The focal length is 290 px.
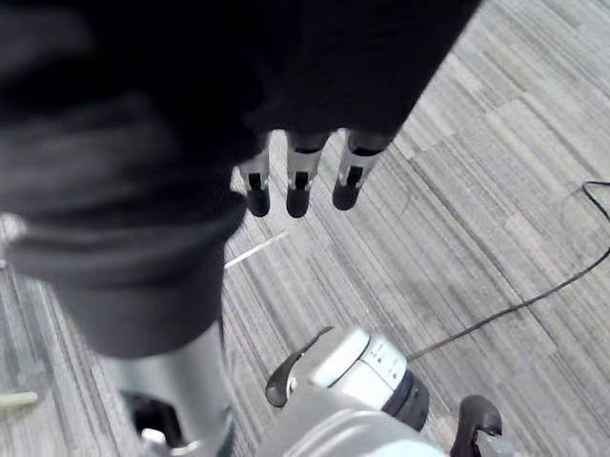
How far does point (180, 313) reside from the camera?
0.062 meters

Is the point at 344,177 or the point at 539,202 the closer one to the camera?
the point at 344,177

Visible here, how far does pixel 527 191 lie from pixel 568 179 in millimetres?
83

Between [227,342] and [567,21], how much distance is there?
3.458 ft

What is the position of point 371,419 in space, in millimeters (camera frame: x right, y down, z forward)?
(53, 130, 206)

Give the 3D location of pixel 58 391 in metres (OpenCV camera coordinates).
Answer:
(-0.500, 0.321, 0.596)

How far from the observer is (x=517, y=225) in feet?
1.817

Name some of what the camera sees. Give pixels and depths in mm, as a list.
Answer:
- floor [496,134]: 601 mm

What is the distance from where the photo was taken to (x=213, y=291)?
0.223ft

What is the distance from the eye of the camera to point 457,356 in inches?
20.58

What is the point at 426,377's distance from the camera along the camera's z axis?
0.523m

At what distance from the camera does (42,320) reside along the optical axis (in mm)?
643

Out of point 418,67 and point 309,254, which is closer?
point 418,67

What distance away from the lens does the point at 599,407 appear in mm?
470

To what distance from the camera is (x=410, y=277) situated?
0.561 metres

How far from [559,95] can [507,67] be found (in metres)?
0.123

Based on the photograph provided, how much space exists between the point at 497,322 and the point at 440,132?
39.8cm
